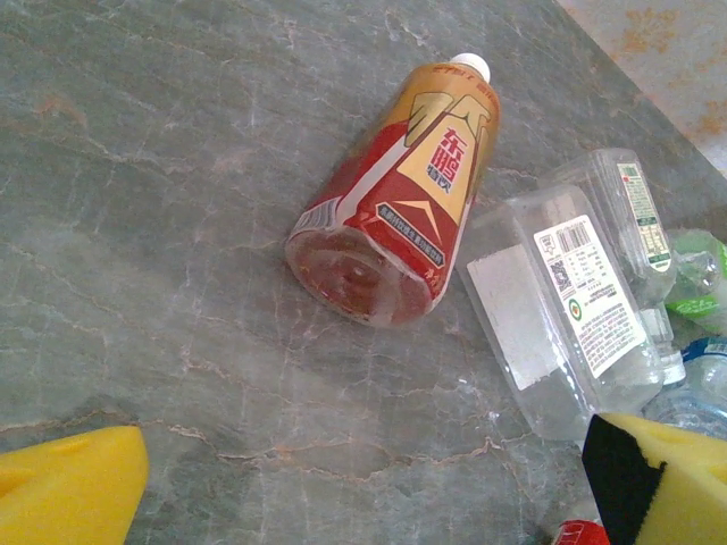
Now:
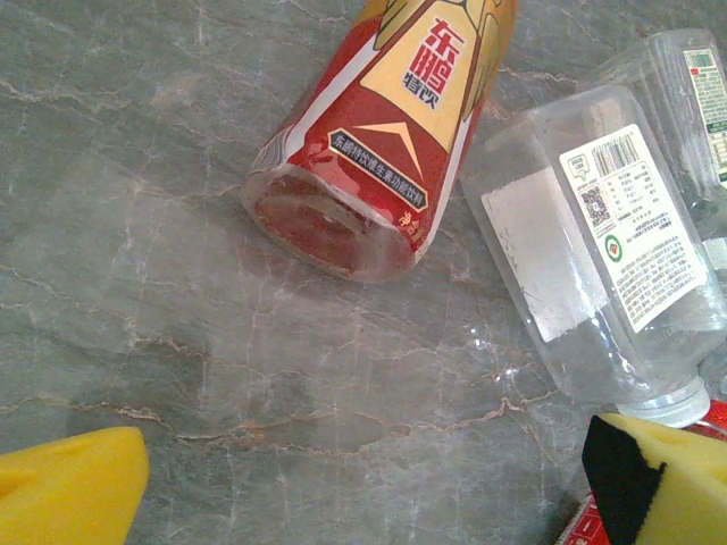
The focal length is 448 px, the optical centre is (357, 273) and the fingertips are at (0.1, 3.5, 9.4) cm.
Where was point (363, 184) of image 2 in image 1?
[400, 244]
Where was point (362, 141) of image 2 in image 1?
[400, 212]
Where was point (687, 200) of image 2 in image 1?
[626, 276]
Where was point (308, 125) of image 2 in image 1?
[359, 197]
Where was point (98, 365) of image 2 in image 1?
[156, 386]
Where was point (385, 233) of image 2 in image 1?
[413, 283]
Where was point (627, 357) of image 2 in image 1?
[589, 398]
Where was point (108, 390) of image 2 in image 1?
[163, 408]
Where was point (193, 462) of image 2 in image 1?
[231, 479]
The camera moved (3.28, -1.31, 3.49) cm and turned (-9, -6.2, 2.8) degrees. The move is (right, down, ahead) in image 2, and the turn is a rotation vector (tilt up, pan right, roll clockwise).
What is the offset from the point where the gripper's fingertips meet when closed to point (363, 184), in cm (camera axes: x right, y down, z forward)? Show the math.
Match in image 1: (400, 244)
Lens distortion: small
Without the rotation = (400, 244) rotated by (9, 6.2, -2.8) degrees = (448, 167)
Shift in x = 448 - 363 = 85 px
Pixels from centre = 448 - 357 = 91 px
Depth = (focal length × move right - pixels from centre × move ahead) / shift = (448 × 3.28 - 91 × 3.49) / 85 = (1469.44 - 317.59) / 85 = 1151.85 / 85 = 13.6 cm
Right of the camera = (x - centre x) × depth / focal length = (363 - 357) × 13.6 / 448 = 0.2 cm
Down from the camera = (y - centre y) × depth / focal length = (184 - 273) × 13.6 / 448 = -2.7 cm
Offset = (right, down, depth) - fingertips = (0.2, -2.7, 13.6) - (0.1, 3.5, 9.4) = (0.1, -6.2, 4.2) cm
Would the fingertips close on that exact spot? no
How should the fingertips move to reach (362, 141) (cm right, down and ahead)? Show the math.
Match in image 1: (400, 212)
Lens distortion: small
Without the rotation = (400, 212) rotated by (9, 6.2, -2.8) degrees = (447, 133)
Shift in x = 447 - 362 = 85 px
Pixels from centre = 447 - 357 = 90 px
Depth = (focal length × move right - pixels from centre × move ahead) / shift = (448 × 3.28 - 90 × 3.49) / 85 = (1469.44 - 314.1) / 85 = 1155.34 / 85 = 13.6 cm
Right of the camera = (x - centre x) × depth / focal length = (362 - 357) × 13.6 / 448 = 0.2 cm
Down from the camera = (y - centre y) × depth / focal length = (141 - 273) × 13.6 / 448 = -4.0 cm
Offset = (right, down, depth) - fingertips = (0.2, -4.0, 13.6) - (0.1, 3.5, 9.4) = (0.1, -7.5, 4.2) cm
Would the fingertips close on that exact spot? no
